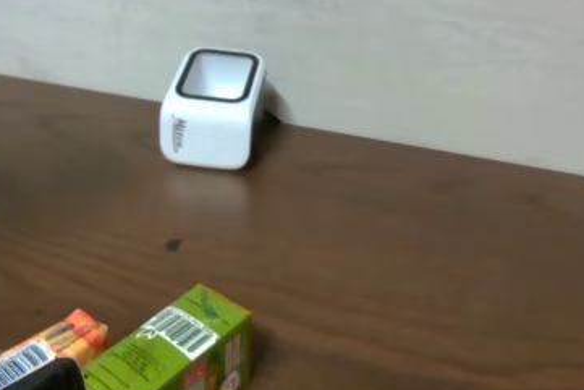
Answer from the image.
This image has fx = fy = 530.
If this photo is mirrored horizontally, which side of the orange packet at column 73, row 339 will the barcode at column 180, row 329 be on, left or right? left
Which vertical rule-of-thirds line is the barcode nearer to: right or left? left
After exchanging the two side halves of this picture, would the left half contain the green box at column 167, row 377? no
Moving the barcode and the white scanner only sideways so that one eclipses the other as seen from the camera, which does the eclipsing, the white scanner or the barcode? the barcode
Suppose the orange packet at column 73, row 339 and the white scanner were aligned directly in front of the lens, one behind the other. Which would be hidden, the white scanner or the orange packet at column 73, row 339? the white scanner
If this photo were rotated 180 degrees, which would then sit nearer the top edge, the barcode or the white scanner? the barcode
